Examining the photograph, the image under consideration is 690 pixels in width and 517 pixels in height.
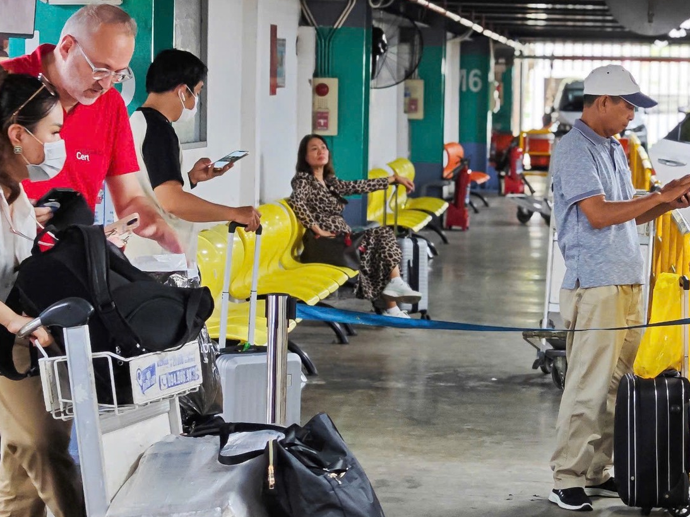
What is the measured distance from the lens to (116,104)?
4399 millimetres

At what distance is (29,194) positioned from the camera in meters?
4.18

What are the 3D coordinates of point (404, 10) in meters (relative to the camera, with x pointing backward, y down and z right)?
(-17.64, -3.34, 0.80)

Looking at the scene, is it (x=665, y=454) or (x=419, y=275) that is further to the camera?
(x=419, y=275)

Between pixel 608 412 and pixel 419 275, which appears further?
pixel 419 275

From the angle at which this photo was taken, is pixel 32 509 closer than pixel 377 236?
Yes

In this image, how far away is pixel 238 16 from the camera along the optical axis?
11.0m

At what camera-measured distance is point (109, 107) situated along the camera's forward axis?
4375 mm

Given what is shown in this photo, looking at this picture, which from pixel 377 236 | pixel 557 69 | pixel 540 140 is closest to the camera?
pixel 377 236

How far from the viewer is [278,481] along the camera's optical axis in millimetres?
3272

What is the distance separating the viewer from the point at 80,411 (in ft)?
10.1

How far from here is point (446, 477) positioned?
5.74 metres

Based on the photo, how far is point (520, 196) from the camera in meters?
8.85

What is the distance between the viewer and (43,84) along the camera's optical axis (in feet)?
11.2

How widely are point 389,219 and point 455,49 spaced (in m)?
13.0

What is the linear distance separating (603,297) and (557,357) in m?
2.59

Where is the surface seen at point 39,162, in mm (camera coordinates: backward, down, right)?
(-3454, -253, -803)

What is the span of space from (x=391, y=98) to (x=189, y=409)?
15418 millimetres

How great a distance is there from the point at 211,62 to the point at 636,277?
5647 mm

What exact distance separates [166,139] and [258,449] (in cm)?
204

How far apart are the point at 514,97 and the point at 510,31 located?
486 inches

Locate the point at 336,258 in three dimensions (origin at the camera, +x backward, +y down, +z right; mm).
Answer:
(-9673, -2, -65)

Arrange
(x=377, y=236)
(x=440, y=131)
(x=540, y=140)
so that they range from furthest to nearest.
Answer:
(x=540, y=140) → (x=440, y=131) → (x=377, y=236)
